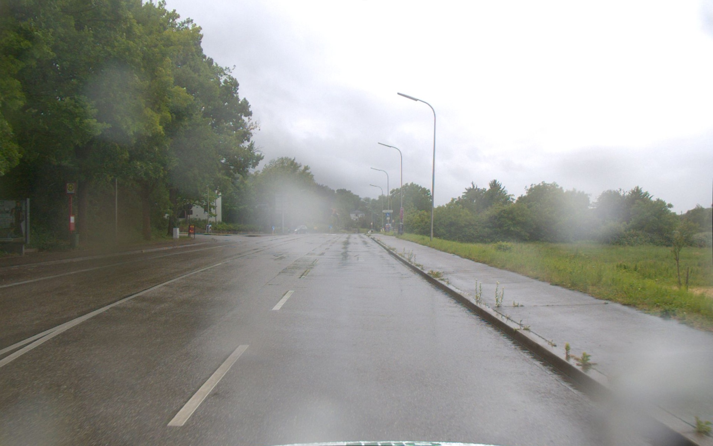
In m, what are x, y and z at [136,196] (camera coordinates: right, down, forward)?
(-18.35, -1.80, 48.78)

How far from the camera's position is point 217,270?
1843 centimetres

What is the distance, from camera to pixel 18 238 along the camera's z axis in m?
25.7

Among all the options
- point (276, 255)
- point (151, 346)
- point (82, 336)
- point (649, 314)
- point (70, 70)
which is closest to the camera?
point (151, 346)

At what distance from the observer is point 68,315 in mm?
9489

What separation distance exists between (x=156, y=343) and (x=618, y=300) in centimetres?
760

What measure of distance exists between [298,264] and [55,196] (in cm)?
2081

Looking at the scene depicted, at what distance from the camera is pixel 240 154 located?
4846 cm

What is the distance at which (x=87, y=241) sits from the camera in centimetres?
3309

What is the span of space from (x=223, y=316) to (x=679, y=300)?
282 inches

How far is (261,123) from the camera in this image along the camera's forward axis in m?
56.6

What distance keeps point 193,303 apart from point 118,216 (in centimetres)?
3673

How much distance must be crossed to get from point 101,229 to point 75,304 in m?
29.0

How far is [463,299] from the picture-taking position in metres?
12.0

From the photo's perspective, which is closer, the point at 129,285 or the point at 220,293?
the point at 220,293

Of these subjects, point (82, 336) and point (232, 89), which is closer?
point (82, 336)

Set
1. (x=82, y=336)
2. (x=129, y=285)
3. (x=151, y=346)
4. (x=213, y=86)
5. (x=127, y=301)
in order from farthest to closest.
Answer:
(x=213, y=86)
(x=129, y=285)
(x=127, y=301)
(x=82, y=336)
(x=151, y=346)

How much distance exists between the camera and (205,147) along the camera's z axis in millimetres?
40480

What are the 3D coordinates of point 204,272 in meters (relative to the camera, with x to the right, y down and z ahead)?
(-4.61, 1.48, 17.51)

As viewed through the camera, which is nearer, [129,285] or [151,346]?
[151,346]

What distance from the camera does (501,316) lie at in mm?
10237

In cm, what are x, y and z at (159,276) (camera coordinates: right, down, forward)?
(-564, 151, 1669)

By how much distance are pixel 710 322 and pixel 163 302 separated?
889 centimetres
